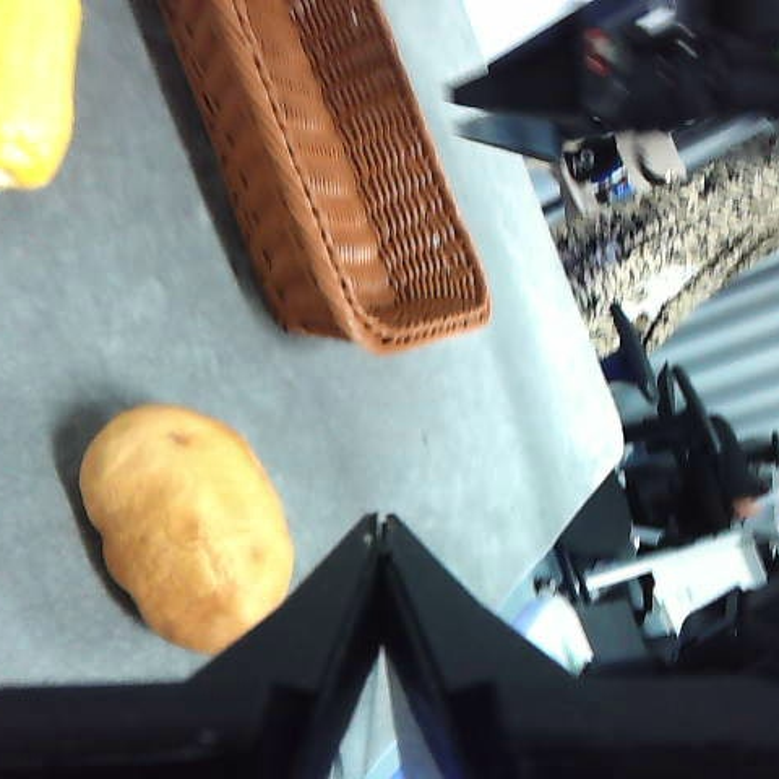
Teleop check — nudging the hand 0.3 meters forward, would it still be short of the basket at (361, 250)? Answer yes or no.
yes
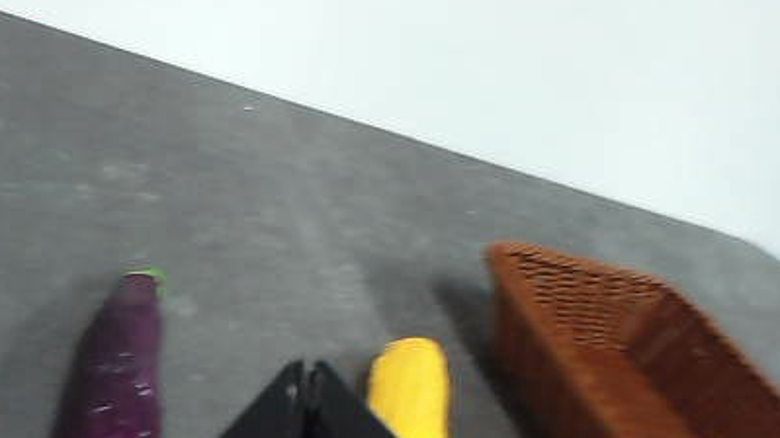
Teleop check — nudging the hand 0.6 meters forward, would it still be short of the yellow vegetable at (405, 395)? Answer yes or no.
no
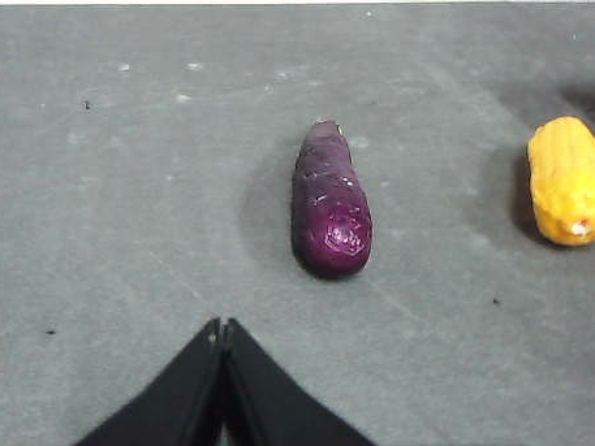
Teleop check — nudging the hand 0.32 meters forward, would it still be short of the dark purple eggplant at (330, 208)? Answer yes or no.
no
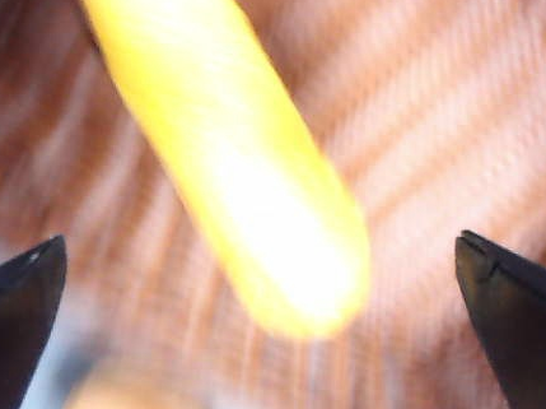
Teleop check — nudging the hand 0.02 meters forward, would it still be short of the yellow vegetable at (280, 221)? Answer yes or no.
yes
